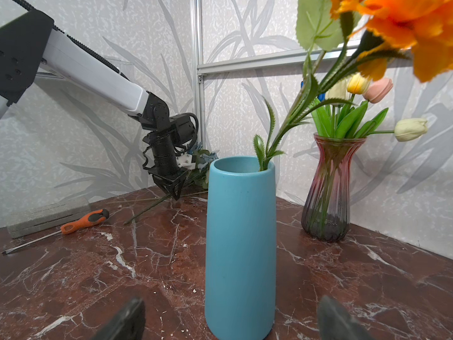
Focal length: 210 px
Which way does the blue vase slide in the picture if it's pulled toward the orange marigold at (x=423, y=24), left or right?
Right
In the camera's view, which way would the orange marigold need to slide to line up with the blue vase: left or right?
Left
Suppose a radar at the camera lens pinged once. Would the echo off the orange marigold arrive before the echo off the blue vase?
Yes
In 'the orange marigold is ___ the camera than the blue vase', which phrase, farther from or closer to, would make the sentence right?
Closer to
